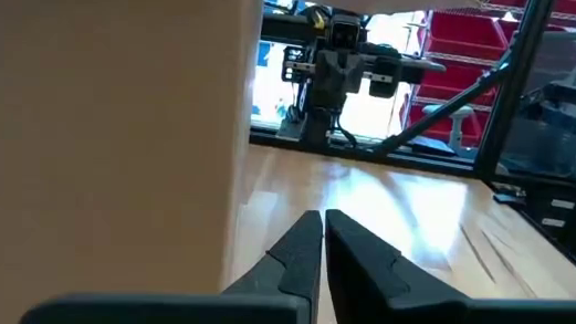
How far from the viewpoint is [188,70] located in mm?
158

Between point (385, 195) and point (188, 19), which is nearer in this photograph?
point (188, 19)

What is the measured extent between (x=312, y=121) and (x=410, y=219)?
0.278 metres

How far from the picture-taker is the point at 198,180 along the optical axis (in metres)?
0.176

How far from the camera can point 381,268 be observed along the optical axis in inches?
2.67

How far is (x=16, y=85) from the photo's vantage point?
158 mm

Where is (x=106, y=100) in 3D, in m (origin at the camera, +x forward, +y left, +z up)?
(0.162, 0.082, 0.028)

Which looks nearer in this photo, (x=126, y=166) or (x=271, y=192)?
(x=126, y=166)

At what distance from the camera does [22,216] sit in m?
0.183

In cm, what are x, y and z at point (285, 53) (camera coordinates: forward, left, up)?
(56.3, 0.3, 17.0)

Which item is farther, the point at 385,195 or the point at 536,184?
the point at 536,184

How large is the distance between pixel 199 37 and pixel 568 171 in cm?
76.5

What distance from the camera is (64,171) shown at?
0.174 metres

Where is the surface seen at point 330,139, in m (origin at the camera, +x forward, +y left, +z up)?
(0.666, -0.078, 0.041)

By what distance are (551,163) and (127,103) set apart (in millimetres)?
791

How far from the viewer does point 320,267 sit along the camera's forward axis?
6.9 centimetres

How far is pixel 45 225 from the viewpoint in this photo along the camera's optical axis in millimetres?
185

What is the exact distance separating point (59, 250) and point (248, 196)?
27.2 cm

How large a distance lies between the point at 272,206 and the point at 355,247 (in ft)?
1.168

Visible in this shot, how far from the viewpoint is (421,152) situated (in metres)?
0.698

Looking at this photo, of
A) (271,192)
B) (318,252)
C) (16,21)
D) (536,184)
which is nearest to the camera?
(318,252)

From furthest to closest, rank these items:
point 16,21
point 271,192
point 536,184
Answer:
point 536,184, point 271,192, point 16,21

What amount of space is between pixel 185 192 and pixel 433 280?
0.454ft
